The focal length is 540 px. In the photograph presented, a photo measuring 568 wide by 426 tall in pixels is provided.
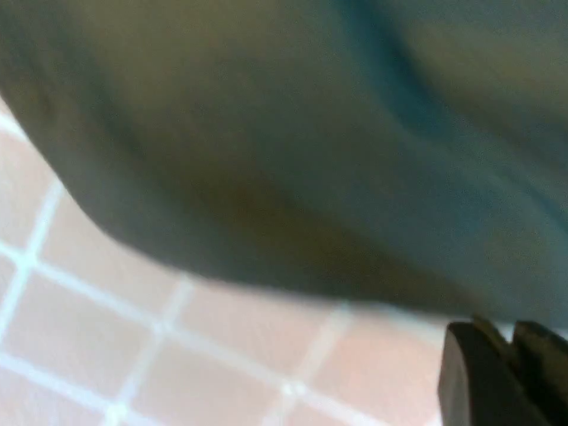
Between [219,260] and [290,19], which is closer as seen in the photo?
[290,19]

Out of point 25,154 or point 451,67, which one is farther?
point 25,154

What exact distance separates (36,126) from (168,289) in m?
0.06

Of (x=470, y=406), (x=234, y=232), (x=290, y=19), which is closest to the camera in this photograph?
(x=470, y=406)

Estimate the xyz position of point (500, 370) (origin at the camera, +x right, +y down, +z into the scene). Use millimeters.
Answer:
(37, 27, 90)

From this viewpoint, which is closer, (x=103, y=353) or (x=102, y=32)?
(x=102, y=32)

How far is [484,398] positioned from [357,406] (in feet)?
0.32

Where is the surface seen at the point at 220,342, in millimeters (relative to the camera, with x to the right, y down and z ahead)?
(-21, 42, 175)

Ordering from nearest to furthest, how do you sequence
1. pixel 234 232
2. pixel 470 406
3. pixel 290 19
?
pixel 470 406 < pixel 290 19 < pixel 234 232

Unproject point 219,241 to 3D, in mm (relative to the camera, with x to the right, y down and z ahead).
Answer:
(-20, 9, 163)

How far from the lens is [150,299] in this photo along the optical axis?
173mm

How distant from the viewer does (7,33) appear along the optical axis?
0.15 meters

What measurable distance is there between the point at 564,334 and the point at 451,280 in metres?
0.04

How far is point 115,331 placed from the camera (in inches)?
7.02

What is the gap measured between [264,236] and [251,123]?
34 millimetres

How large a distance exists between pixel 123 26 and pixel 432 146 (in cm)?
8.6

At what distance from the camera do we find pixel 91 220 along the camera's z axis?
0.17 metres

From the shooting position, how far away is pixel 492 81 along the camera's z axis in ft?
0.45

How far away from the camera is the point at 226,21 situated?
0.450 ft

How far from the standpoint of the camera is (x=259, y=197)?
15.5 cm

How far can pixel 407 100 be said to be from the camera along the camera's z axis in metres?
0.14

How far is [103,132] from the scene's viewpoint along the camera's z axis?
15.2 centimetres

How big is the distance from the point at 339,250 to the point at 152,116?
65mm
